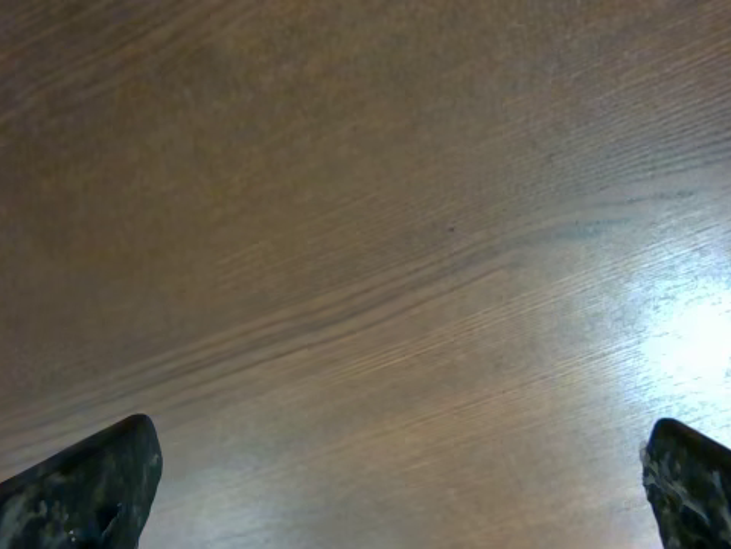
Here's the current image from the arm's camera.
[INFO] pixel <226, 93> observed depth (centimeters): 24.7
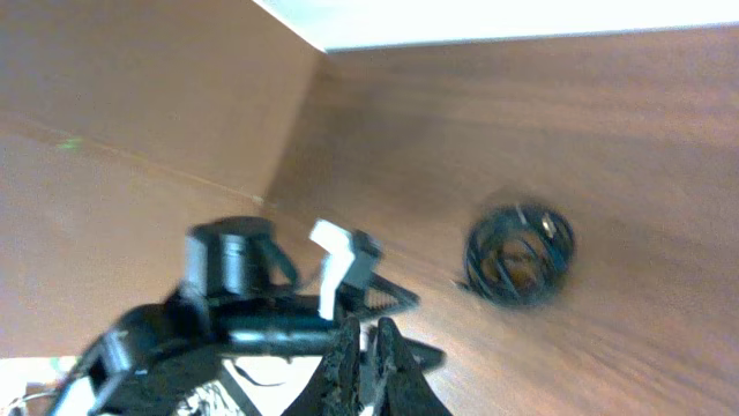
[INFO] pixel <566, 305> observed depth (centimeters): 45.2
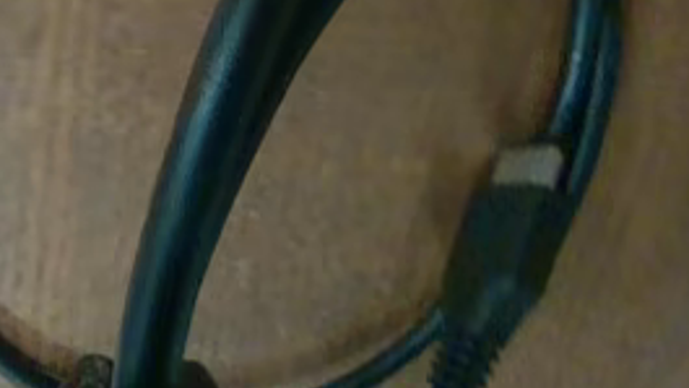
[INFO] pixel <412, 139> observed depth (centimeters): 18.5
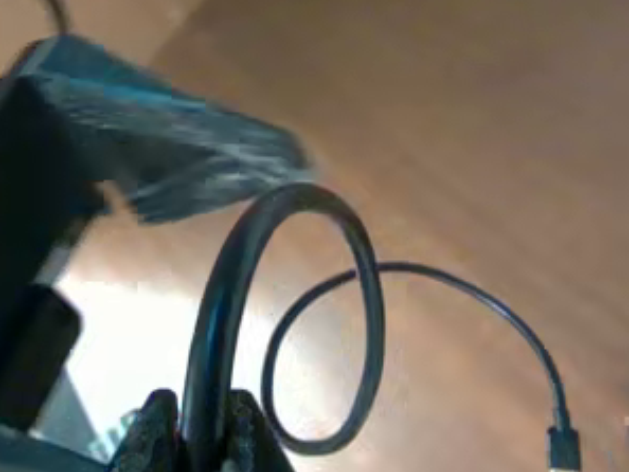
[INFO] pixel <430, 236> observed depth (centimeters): 59.7
